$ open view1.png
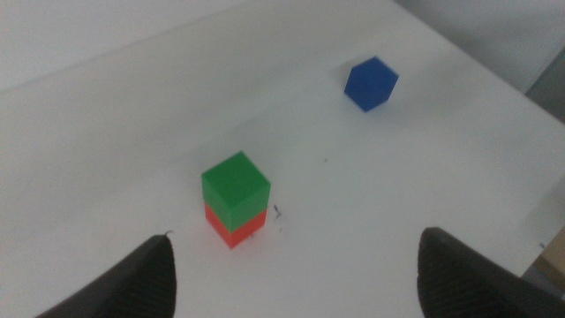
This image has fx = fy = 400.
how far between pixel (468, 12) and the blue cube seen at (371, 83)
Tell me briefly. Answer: About 38.2 cm.
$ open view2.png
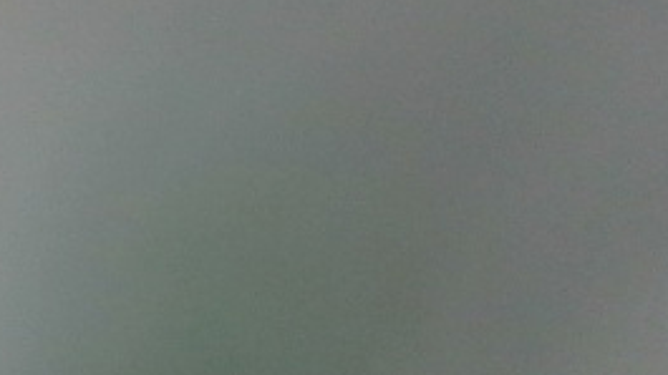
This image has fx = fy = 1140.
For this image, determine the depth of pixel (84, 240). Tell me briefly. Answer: Approximately 15.0 cm.
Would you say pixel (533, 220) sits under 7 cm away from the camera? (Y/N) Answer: N
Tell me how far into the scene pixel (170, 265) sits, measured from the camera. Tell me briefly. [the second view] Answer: The depth is 15.2 cm.
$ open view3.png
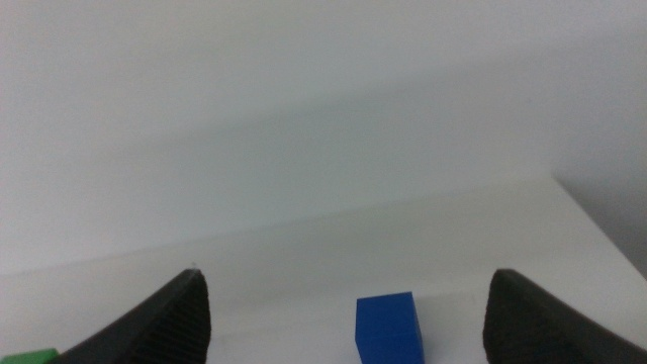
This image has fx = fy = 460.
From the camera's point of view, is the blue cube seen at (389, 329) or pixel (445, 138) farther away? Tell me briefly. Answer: The more distant is pixel (445, 138).
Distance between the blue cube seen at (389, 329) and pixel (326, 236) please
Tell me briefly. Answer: Best guess: 25.3 cm.
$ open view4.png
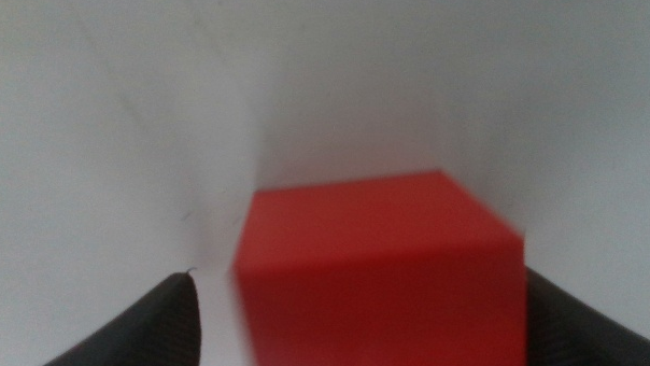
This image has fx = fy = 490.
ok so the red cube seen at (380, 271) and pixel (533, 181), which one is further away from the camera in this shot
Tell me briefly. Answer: Pixel (533, 181) is deeper.
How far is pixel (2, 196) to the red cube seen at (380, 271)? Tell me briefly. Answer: It's about 10.0 cm.
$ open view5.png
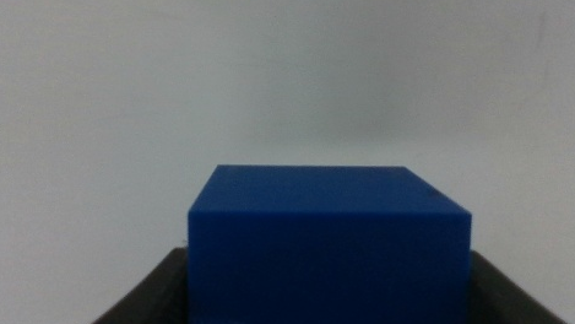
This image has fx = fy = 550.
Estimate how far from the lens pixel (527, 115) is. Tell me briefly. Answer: Estimated at 23.1 cm.
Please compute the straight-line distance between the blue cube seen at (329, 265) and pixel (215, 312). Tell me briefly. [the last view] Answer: Estimated: 2.4 cm.
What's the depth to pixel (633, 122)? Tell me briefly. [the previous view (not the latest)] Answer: 13.5 cm from the camera.
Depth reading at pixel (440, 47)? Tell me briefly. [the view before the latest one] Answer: 12.6 cm, roughly.
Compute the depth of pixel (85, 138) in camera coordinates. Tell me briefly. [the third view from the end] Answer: Looks like 65.7 cm.
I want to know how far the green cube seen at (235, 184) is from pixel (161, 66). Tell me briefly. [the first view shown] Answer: The distance is about 32.9 cm.
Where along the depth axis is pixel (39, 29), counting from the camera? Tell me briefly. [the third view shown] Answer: I'd estimate 58.0 cm.
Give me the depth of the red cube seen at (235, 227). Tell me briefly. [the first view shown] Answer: The camera is 42.7 cm from the red cube seen at (235, 227).
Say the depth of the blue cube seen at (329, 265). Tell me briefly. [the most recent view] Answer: Roughly 11.2 cm from the viewpoint.
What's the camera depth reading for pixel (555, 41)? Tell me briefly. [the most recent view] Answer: Pixel (555, 41) sits about 22.9 cm away.
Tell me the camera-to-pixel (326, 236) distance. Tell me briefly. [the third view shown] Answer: 60.2 cm.
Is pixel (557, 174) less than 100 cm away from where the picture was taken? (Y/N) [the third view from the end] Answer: Y
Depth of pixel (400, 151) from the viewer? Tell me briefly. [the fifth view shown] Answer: Depth: 22.6 cm.
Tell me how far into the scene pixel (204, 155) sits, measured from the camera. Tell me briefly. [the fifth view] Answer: Close to 21.6 cm.
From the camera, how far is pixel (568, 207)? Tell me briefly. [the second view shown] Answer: Somewhere near 16.6 cm.
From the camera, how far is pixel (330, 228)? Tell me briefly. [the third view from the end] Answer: Estimated at 61.6 cm.
